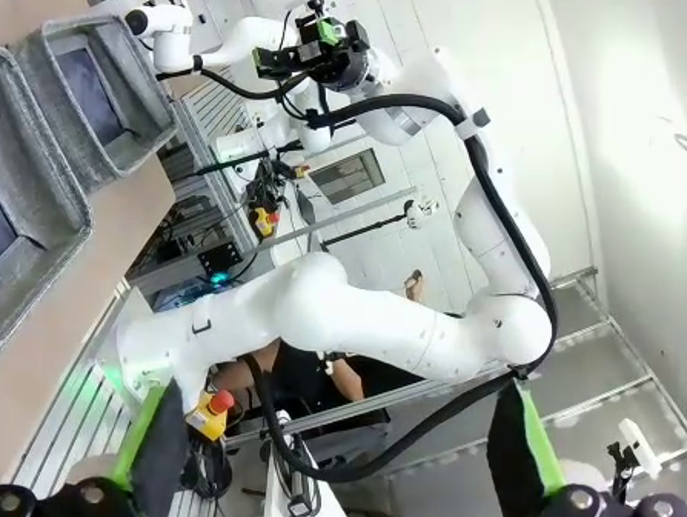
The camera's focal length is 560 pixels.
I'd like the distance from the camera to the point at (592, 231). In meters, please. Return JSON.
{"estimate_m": 3.726}
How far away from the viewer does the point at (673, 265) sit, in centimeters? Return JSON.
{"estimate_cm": 271.2}
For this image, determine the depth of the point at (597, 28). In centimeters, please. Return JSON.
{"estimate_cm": 268.6}
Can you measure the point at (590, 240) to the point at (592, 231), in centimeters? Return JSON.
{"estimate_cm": 10.6}
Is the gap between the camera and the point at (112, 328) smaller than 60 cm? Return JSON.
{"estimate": false}
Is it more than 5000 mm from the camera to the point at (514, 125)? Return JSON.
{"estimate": false}
